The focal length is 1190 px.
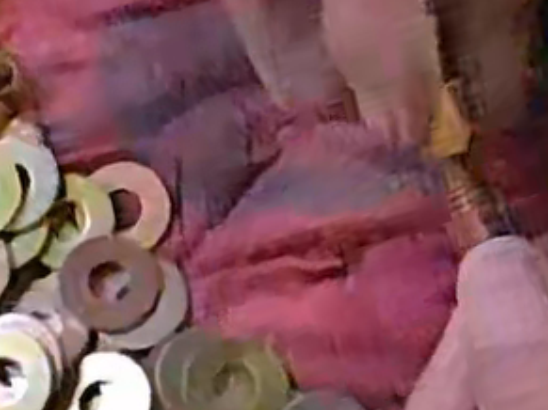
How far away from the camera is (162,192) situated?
0.303 meters

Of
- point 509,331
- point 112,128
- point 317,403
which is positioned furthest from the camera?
point 112,128

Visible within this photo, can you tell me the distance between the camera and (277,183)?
0.303 meters

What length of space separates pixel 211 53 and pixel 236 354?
0.278 feet

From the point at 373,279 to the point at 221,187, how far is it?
0.149ft

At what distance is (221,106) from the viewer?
0.314 meters

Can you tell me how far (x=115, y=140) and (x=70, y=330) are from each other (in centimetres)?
5.3

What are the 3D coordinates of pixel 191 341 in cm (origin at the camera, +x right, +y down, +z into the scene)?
(-2.0, 3.3, 28.7)

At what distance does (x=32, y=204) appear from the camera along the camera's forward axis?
29.7 cm

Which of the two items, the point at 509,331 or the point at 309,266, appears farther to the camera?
the point at 309,266

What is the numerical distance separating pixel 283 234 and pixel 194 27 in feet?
0.213

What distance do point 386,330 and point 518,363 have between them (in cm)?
8.1

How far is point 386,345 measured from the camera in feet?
0.935

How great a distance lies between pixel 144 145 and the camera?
12.15 inches

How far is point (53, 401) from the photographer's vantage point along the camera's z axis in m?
0.282

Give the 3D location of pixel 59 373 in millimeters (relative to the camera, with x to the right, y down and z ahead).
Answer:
(-51, 40, 281)

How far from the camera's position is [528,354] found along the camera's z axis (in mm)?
207

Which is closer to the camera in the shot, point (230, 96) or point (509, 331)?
point (509, 331)

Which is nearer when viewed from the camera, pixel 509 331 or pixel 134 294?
pixel 509 331

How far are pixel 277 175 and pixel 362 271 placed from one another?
1.29 inches

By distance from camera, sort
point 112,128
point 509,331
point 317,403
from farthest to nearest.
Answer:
1. point 112,128
2. point 317,403
3. point 509,331

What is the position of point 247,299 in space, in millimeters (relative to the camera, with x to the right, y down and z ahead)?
(-7, 23, 293)

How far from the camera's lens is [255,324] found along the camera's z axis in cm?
29.1
